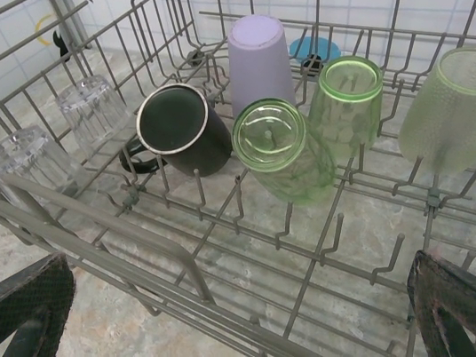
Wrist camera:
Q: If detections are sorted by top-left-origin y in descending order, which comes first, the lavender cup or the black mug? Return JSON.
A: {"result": "the black mug"}
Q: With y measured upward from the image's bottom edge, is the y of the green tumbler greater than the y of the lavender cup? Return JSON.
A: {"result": "no"}
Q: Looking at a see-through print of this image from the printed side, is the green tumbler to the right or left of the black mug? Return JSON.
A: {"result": "right"}
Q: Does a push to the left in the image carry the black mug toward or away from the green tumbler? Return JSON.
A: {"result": "away from"}
